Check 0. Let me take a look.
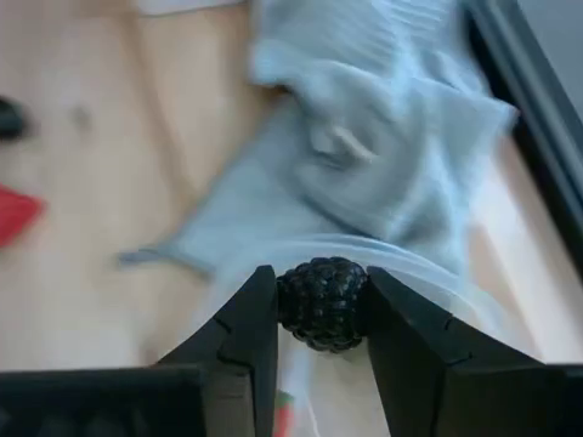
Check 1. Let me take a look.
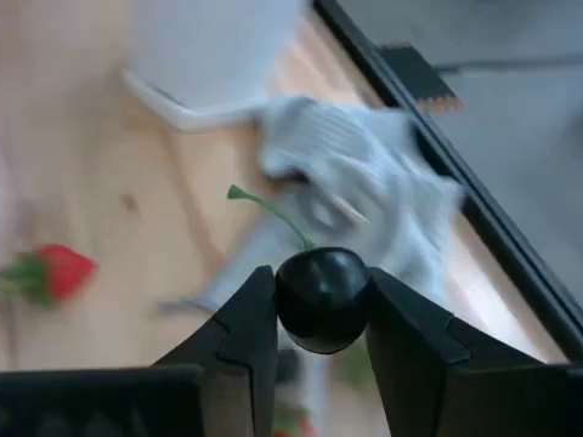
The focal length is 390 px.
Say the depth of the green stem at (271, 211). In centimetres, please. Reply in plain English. Estimated at 31.0 cm.
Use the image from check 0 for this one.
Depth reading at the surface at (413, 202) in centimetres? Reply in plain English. Roughly 20.9 cm.
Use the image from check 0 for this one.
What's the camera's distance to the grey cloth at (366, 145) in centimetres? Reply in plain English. Somewhere near 21.7 cm.
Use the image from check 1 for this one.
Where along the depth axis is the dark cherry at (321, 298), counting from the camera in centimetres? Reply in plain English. About 8.9 cm.
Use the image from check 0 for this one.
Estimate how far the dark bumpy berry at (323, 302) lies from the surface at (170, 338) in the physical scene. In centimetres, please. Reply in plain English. Roughly 14.5 cm in a straight line.
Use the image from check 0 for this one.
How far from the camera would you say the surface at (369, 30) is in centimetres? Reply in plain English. Roughly 23.0 cm.
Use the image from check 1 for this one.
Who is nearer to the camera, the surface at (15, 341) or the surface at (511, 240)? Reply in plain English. Going with the surface at (15, 341).
